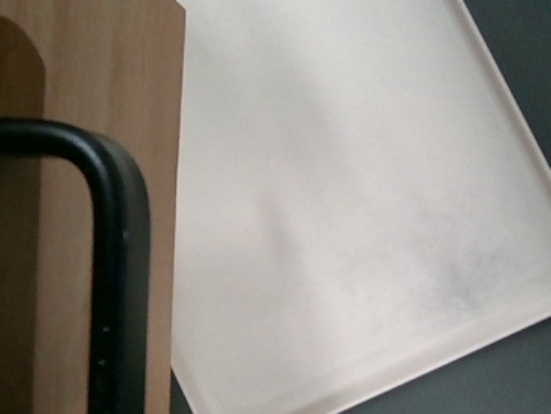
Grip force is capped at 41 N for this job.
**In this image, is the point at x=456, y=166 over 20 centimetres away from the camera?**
yes

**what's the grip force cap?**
41 N

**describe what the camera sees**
A wooden panel with a curved black bar handle on the left, next to a whitish tray with a smudgy grey patch on a dark surface.

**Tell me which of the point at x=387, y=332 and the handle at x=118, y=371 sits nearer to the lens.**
The handle at x=118, y=371 is the nearer one.

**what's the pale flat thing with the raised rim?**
looks like a white tray

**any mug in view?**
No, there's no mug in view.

